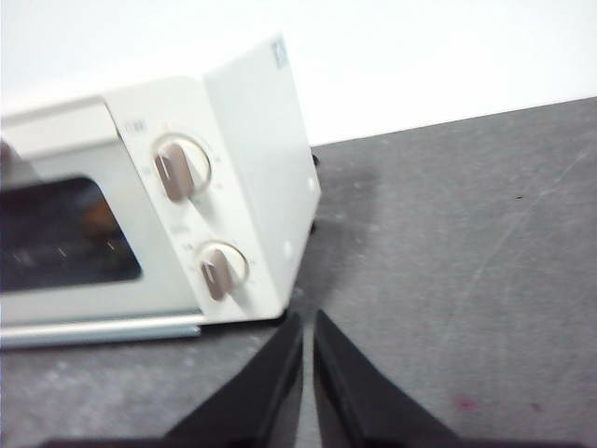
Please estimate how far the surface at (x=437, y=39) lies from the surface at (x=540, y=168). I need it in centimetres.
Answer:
25.8 cm
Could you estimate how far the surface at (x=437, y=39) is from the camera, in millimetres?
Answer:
607 mm
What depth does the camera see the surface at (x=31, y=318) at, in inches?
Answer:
14.1 in
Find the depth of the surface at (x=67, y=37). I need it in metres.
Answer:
0.668 m
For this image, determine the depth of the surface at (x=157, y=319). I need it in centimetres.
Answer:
33.2 cm
